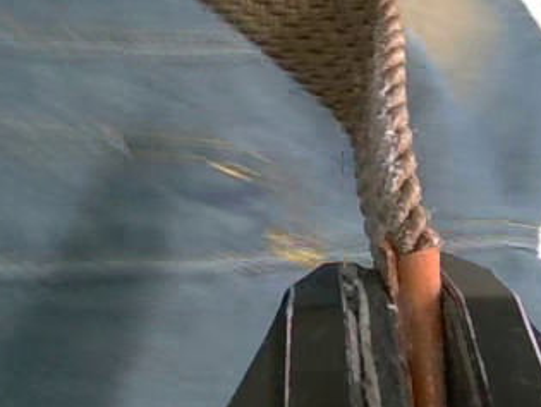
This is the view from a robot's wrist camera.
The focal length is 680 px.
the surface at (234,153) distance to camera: 8.6 inches
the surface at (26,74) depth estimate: 7.6 inches
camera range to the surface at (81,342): 6.4 inches
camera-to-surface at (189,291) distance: 7.3 inches
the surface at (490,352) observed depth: 2.6 inches
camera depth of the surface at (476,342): 2.6 inches
